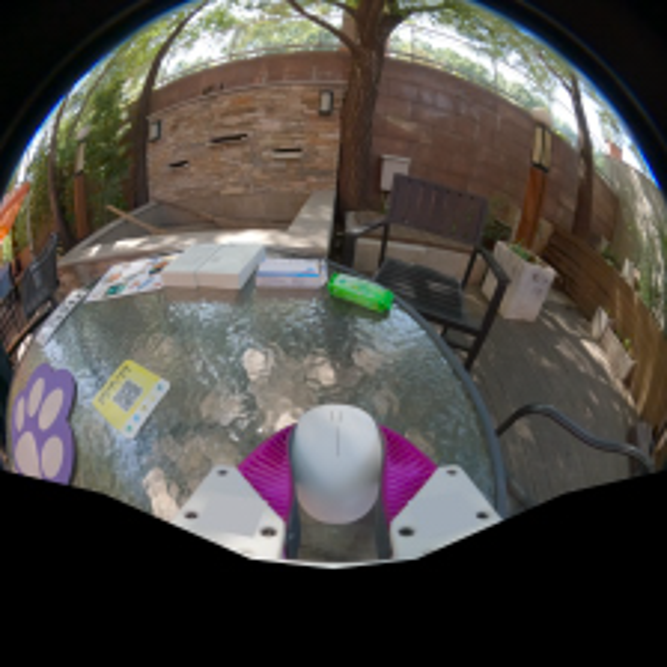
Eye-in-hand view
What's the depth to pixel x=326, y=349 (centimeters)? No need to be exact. 29 cm
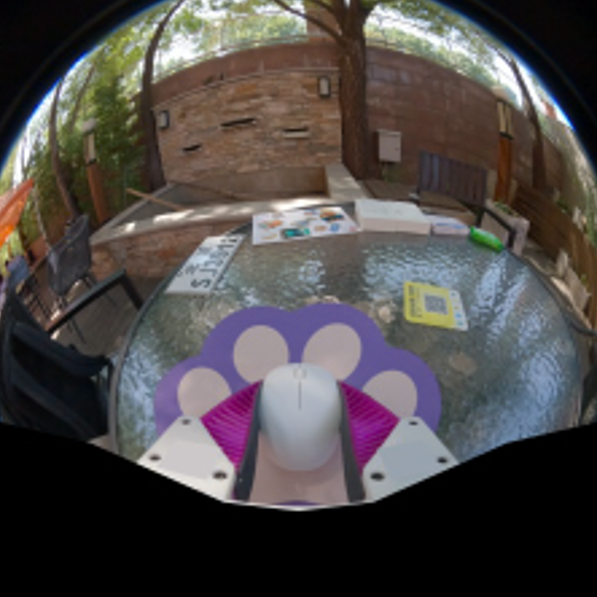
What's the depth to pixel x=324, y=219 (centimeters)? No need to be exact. 49 cm
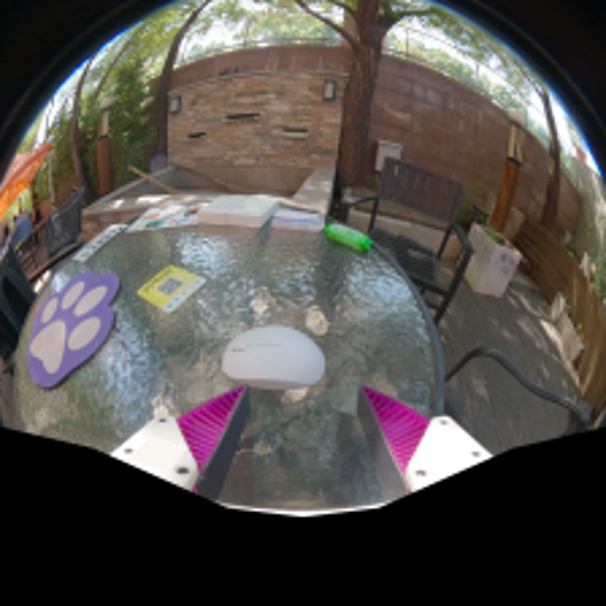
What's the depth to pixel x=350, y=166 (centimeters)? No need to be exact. 253 cm
